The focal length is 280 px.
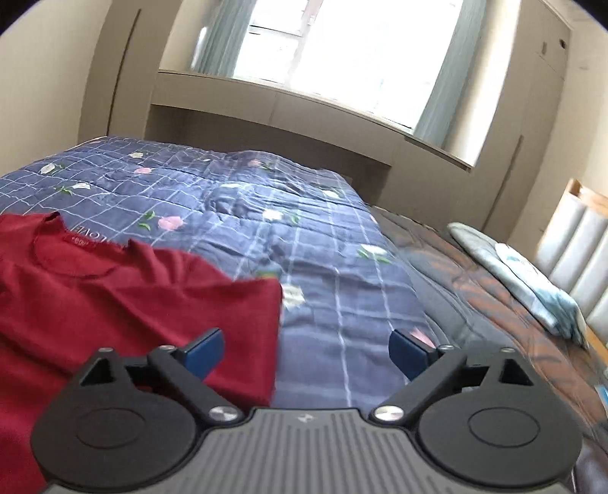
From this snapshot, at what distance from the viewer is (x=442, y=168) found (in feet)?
4.571

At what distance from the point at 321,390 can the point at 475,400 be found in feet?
0.620

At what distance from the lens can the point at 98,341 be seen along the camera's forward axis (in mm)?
177

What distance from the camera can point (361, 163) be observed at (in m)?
1.773

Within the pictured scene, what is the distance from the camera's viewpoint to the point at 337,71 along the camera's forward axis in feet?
5.617

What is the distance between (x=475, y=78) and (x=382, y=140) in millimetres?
1031

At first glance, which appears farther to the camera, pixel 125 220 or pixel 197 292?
pixel 125 220

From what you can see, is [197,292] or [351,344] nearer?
[197,292]

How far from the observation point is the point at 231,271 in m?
0.336

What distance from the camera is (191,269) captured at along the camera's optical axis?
29.4 cm

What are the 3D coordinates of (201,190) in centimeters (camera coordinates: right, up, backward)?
(-23.3, 16.5, -58.4)

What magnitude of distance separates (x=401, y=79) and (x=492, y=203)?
1139 millimetres

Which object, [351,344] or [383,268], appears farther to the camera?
[383,268]

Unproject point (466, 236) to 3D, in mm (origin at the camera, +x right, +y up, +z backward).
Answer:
(638, 114, -991)

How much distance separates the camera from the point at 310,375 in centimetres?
23.8

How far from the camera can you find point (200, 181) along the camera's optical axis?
63.6 centimetres

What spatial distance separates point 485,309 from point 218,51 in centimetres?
198.5
